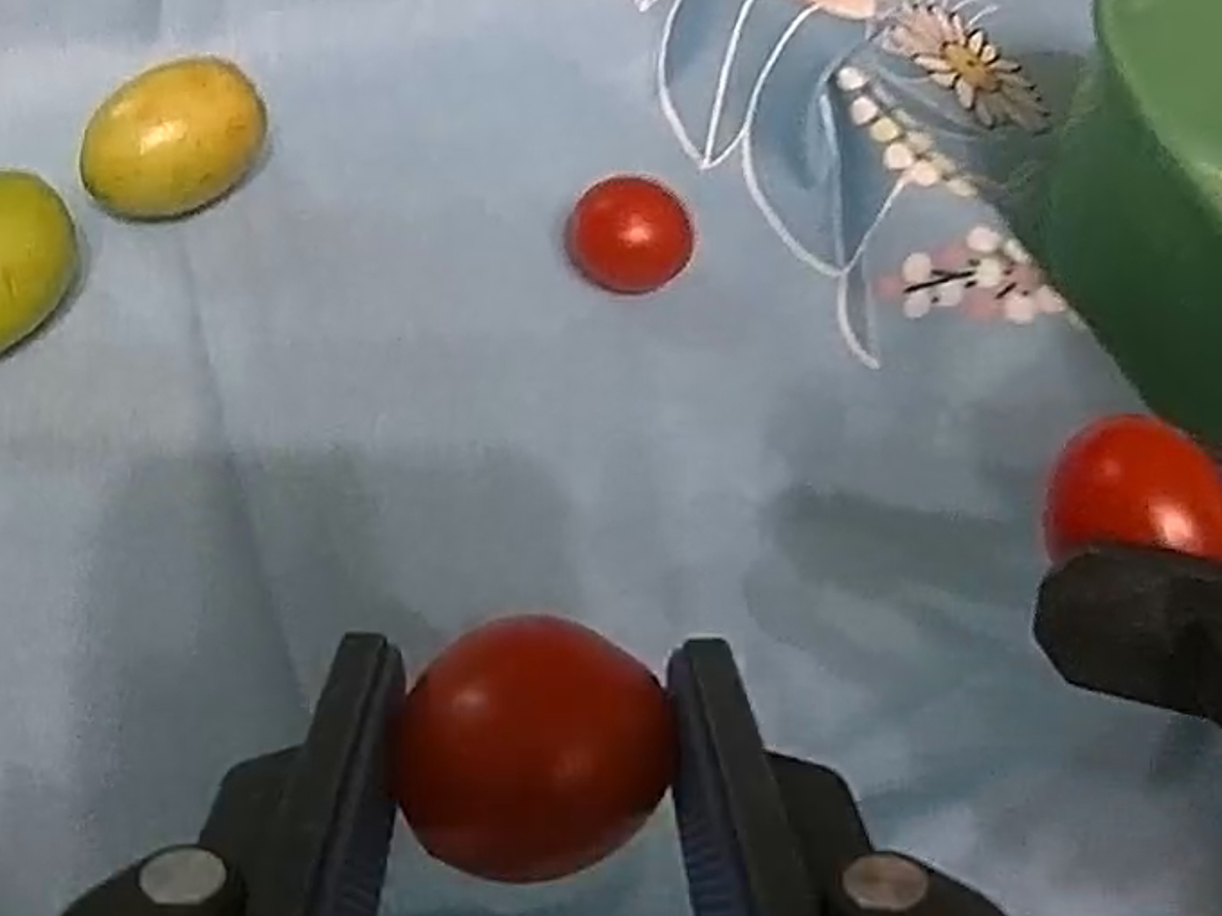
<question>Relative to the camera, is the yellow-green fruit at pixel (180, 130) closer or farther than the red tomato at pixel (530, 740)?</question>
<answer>farther</answer>
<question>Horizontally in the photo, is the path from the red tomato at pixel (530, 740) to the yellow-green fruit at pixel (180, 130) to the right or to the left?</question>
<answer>left</answer>
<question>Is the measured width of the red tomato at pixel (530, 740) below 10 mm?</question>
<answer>nope</answer>
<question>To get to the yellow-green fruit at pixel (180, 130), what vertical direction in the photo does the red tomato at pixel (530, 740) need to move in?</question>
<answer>up</answer>
